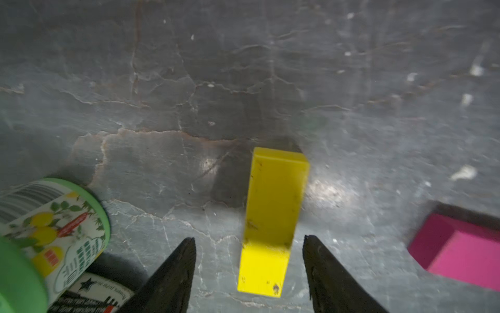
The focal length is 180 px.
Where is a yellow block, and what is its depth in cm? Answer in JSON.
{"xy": [280, 168], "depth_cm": 8.6}
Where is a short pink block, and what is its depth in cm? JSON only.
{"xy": [455, 248], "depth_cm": 9.6}
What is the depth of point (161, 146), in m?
0.105
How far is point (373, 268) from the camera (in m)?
0.119
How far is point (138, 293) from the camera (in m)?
0.060
